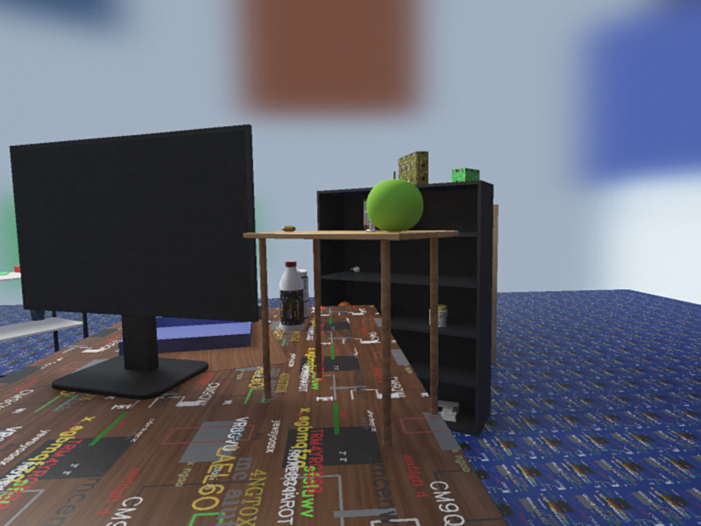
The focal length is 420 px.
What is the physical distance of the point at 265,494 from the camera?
0.43 meters

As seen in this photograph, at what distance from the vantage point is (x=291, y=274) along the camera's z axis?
109.5 cm

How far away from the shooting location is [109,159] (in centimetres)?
74.3

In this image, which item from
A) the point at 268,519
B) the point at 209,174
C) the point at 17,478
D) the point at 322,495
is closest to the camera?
the point at 268,519

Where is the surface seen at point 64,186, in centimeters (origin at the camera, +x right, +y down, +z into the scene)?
(-52.5, -14.1, 77.6)

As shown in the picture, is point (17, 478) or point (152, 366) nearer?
point (17, 478)

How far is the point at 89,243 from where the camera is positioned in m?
0.77

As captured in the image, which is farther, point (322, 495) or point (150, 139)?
point (150, 139)

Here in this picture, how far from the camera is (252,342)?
997 mm

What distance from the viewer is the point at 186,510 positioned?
16.13 inches

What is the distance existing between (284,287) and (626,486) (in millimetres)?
1464

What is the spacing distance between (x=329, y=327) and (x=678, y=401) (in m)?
2.18

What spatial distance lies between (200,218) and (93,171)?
23.4 cm

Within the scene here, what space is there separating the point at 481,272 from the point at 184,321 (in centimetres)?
125.3

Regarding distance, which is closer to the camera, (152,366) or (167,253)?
(167,253)

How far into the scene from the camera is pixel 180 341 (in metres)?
0.93

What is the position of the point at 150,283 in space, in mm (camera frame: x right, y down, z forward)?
(-352, 36, 743)

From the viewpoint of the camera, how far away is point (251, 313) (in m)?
0.69

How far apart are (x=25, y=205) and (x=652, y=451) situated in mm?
2288

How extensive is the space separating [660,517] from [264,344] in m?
1.51

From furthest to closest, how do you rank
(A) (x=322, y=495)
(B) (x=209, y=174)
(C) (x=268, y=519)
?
(B) (x=209, y=174), (A) (x=322, y=495), (C) (x=268, y=519)

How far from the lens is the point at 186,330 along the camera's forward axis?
1.10 metres

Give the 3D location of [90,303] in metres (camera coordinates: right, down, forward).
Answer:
(-0.482, 0.076, 0.784)
